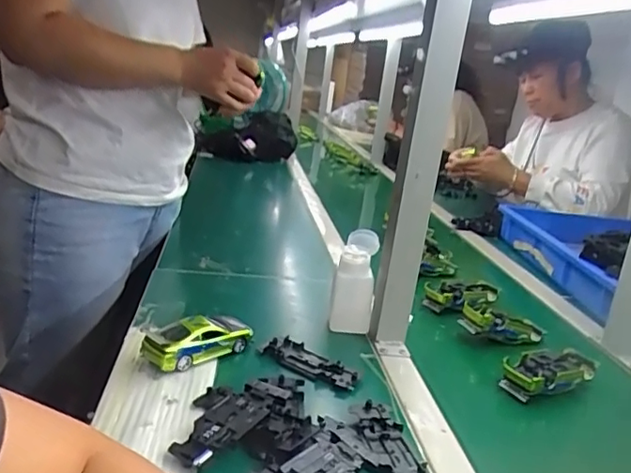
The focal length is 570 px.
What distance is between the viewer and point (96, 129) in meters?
0.888

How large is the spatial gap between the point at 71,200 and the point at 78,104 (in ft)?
0.506

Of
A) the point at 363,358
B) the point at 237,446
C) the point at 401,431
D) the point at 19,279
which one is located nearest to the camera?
the point at 237,446

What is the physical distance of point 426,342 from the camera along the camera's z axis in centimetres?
87.7

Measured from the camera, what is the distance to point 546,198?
1.384 m

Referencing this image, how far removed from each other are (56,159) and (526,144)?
1.245 m

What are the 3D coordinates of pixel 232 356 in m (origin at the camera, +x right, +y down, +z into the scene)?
(-0.095, 0.137, 0.653)

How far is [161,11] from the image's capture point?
1.016 m

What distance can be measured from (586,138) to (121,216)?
1166 mm

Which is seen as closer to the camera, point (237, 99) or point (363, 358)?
point (363, 358)

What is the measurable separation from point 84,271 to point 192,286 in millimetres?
188

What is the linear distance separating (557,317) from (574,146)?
28.47 inches

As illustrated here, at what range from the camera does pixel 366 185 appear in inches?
79.57

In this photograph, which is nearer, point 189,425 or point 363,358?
point 189,425

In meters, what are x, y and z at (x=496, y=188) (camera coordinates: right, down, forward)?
(0.503, -0.134, 1.589)

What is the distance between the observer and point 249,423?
1.674ft

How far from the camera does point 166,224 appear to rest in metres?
1.082

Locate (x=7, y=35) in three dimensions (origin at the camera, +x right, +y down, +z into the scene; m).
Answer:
(-0.438, -0.287, 0.815)

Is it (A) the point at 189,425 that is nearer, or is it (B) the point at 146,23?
(A) the point at 189,425

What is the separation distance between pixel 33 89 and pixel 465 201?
129.1 cm

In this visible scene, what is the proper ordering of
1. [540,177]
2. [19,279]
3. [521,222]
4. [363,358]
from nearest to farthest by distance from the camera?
[363,358] → [19,279] → [521,222] → [540,177]

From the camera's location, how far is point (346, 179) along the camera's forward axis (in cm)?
211.1

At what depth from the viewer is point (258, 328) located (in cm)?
79.5
